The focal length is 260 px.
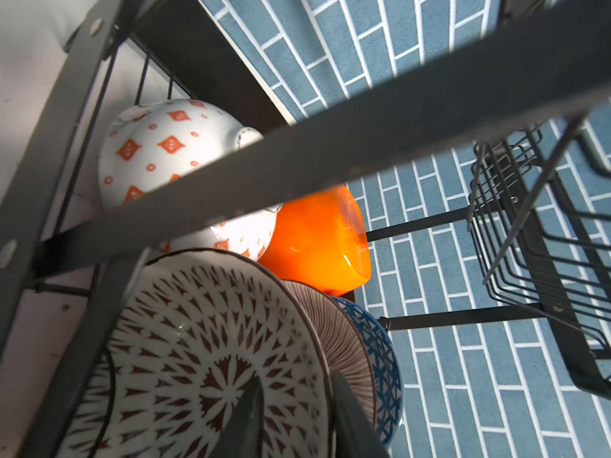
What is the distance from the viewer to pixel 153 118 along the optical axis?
0.419 feet

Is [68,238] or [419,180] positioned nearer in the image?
[68,238]

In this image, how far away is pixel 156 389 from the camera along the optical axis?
12.4cm

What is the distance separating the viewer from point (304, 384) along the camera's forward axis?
95mm

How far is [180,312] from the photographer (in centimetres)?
12.6

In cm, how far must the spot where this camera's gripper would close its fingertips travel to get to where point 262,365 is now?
2.7

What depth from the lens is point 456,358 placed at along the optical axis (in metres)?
0.50

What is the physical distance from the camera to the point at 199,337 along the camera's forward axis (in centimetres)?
12.9

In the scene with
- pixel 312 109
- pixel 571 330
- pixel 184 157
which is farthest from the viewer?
pixel 312 109

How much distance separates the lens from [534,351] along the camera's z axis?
0.45 metres

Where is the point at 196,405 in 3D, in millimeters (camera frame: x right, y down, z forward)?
(-56, 84, 125)

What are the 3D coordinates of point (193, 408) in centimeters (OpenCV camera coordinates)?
(-5.7, 8.5, 12.5)

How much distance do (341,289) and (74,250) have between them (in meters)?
0.19

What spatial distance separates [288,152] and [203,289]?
0.323 feet

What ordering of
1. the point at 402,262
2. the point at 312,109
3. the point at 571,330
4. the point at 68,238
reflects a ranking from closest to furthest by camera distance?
the point at 68,238, the point at 571,330, the point at 312,109, the point at 402,262

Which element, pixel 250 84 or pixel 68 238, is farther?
pixel 250 84

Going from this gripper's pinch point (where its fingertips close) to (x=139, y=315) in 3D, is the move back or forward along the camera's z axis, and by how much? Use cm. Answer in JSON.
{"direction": "forward", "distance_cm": 2.9}

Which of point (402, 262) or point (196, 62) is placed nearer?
point (196, 62)

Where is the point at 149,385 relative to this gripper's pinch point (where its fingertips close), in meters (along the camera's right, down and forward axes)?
(-0.073, 0.020, 0.031)

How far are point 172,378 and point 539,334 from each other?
1.893 feet

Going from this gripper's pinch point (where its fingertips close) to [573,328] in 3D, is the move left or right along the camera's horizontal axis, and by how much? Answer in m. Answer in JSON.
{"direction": "right", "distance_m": 0.212}

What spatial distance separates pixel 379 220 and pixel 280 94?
0.35 m

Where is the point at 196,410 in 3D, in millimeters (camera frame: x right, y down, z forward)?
(-55, 86, 124)

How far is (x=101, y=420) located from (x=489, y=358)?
22.67 inches

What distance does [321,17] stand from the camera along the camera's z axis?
0.35m

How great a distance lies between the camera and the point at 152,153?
0.391 feet

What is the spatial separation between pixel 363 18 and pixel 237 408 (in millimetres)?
431
